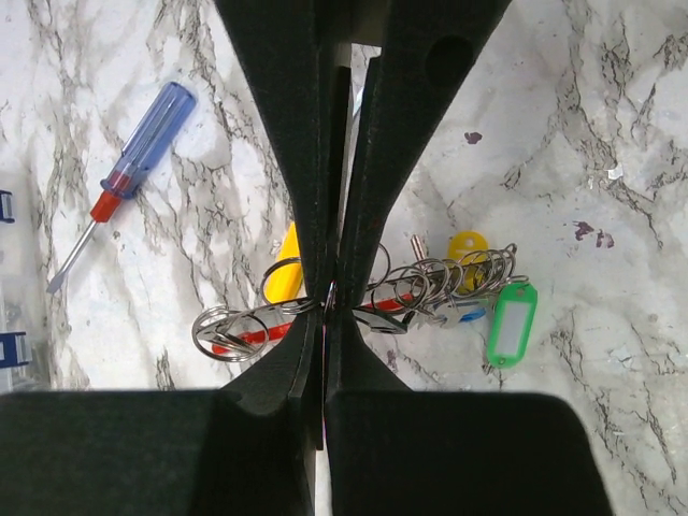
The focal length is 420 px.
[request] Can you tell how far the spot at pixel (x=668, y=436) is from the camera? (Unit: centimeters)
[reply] about 20.3cm
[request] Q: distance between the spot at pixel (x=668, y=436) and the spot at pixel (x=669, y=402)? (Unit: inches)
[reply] about 0.6in
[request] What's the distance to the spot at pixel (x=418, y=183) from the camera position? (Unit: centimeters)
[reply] about 25.4cm
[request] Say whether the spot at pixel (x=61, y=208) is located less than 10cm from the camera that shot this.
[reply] nope
